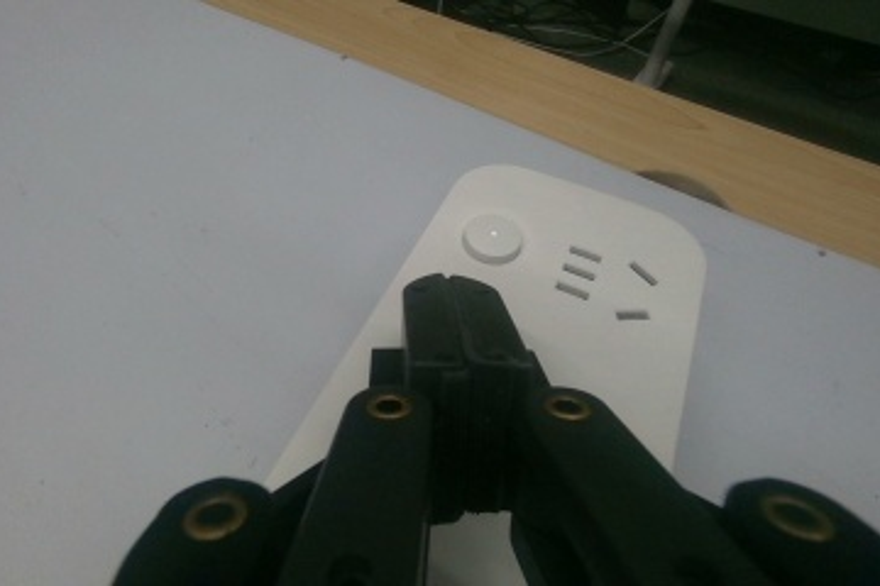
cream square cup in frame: false
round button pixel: x=492, y=235
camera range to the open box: can't see any open box
